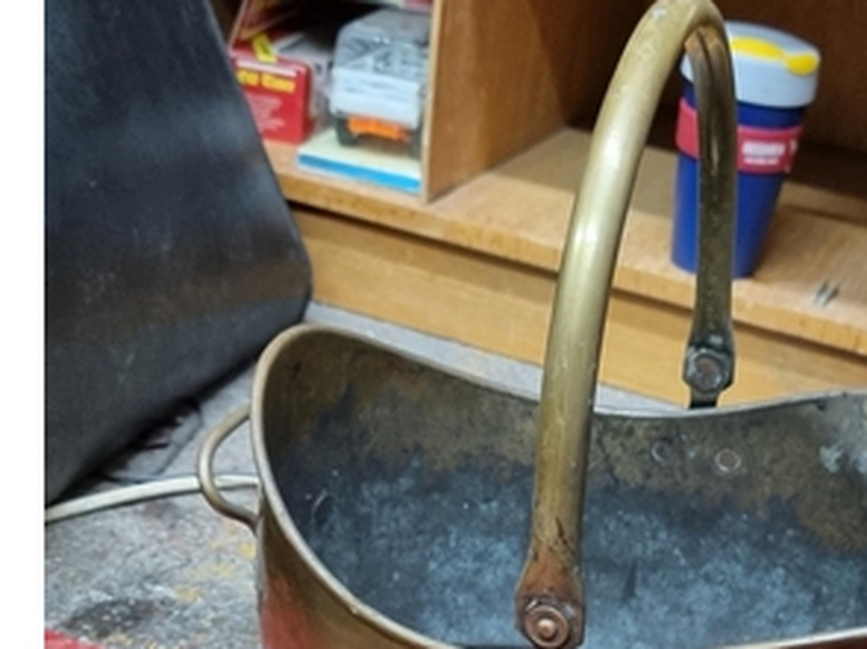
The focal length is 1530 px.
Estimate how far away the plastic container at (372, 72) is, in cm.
152.8
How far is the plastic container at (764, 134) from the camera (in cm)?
136.8
